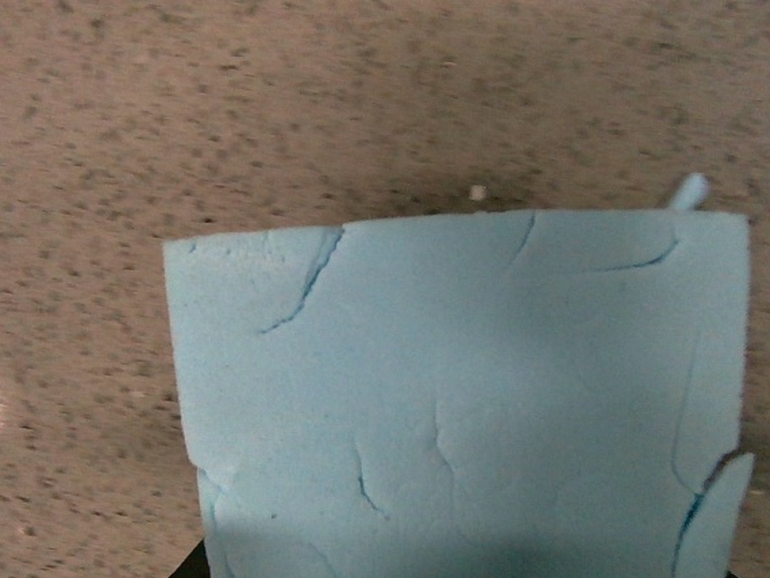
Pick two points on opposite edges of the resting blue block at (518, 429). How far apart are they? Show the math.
Physical size ≈ 6.2 cm
Endpoints: (185, 434), (737, 427)
Apparent size = √((737 - 185)² + (434 - 427)²) = 552 px
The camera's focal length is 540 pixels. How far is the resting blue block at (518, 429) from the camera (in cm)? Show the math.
Distance from the camera = focal length · physical size / apparent size = 540 · 6.2 / 552 = 6.1 cm
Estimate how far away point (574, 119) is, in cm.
12.5
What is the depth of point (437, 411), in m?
0.06
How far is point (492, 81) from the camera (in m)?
0.13
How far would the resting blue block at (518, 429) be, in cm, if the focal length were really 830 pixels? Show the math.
Distance from the camera = focal length · physical size / apparent size = 830 · 6.2 / 552 = 9.3 cm
